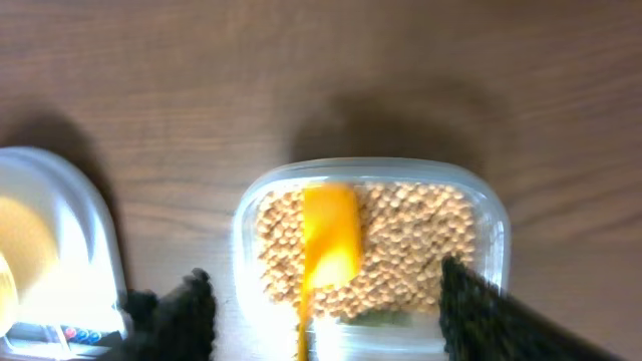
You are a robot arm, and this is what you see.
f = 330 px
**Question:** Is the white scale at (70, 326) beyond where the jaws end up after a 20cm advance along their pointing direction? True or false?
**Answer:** false

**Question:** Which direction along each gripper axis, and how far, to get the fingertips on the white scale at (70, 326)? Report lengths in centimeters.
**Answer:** left: 24.8cm, down: 19.6cm, forward: 15.8cm

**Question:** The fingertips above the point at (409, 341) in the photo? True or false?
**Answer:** true

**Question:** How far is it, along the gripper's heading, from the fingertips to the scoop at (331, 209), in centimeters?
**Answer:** roughly 9.3cm

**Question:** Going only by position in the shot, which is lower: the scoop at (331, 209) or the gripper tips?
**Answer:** the gripper tips

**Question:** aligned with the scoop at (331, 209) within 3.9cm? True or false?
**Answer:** true

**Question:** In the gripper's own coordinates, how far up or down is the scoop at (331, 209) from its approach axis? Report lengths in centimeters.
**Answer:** down: 2.4cm

